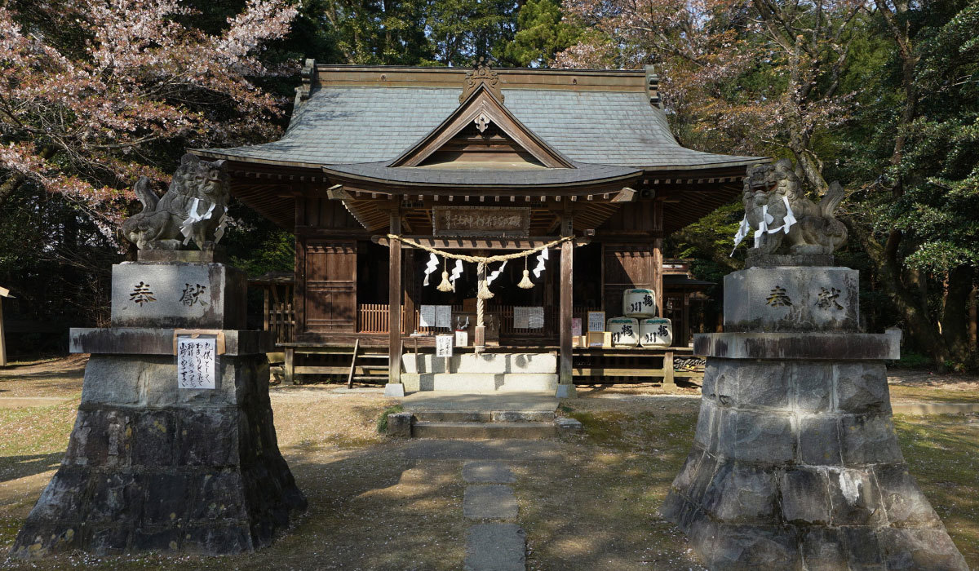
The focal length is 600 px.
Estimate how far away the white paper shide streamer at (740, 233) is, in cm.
527.0
